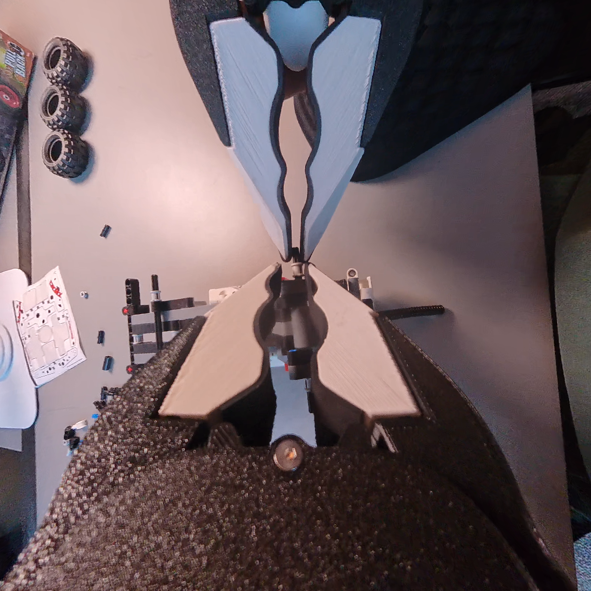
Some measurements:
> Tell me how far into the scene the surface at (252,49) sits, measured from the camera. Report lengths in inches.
The distance between the lens and the surface at (252,49) is 4 inches.
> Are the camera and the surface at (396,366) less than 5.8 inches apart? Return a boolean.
True
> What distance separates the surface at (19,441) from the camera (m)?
The depth of the surface at (19,441) is 0.37 meters.
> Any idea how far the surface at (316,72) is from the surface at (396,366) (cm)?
From the surface at (316,72) to the surface at (396,366) it is 11 centimeters.
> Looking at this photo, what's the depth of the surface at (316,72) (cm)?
Measured from the camera, the surface at (316,72) is 10 centimeters away.
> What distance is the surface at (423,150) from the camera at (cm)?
From the viewpoint of this photo, the surface at (423,150) is 20 centimeters away.
